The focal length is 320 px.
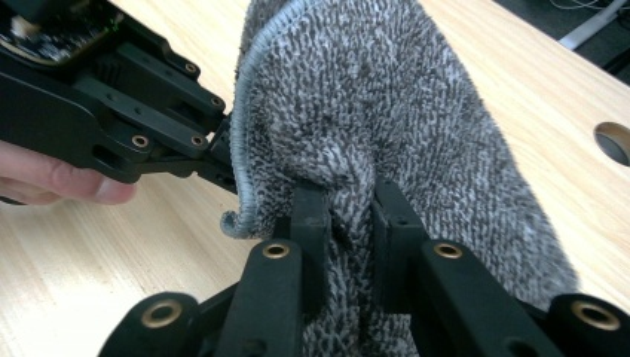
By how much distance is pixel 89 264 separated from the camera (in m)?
0.20

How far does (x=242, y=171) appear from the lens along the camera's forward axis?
9.1 cm

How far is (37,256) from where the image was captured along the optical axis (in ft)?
0.64

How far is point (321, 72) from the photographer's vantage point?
81 mm

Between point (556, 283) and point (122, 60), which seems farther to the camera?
point (122, 60)

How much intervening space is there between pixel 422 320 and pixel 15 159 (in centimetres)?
15.4

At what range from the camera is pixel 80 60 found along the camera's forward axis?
0.12 metres

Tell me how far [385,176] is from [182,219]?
16.2 cm

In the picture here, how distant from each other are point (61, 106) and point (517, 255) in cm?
15.9

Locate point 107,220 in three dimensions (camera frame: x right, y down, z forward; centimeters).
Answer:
(-13.4, 2.8, 20.9)

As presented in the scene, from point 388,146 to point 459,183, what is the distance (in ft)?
0.11

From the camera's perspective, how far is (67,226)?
204 mm

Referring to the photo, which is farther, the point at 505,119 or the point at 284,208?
the point at 505,119

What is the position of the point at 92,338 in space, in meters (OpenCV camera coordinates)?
(-0.123, 0.089, 0.178)

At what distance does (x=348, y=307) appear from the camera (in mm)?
80

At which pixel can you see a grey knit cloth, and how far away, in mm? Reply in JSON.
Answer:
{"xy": [387, 112], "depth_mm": 91}

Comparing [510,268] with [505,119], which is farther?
[505,119]

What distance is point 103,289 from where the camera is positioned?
7.48 inches
